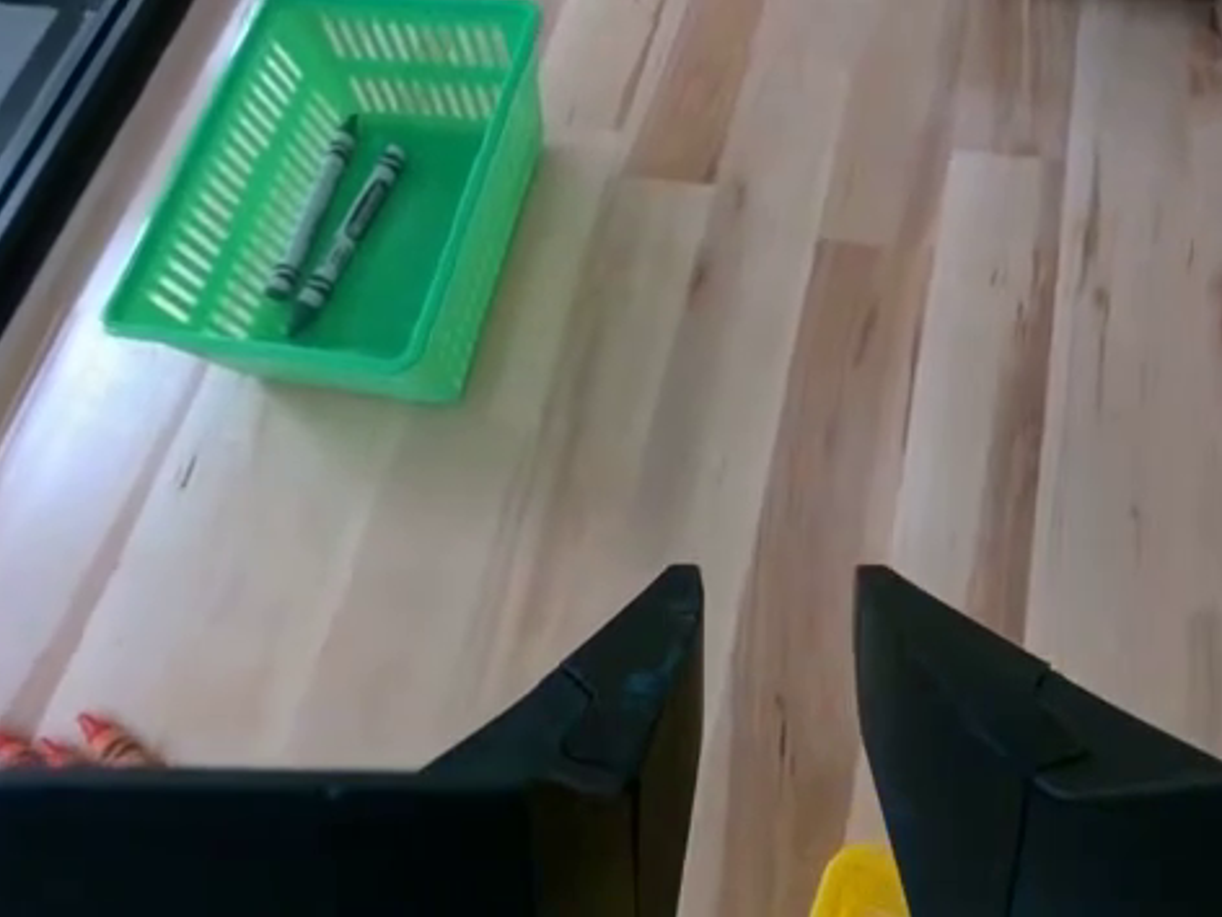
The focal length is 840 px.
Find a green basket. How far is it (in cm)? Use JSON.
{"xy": [420, 63], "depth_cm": 32.5}
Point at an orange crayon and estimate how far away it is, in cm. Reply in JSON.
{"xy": [115, 744], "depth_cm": 27.0}
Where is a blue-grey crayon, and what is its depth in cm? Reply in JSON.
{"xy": [286, 273], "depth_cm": 32.3}
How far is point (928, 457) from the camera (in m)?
0.283
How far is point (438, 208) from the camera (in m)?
0.336
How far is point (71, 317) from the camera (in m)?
0.340
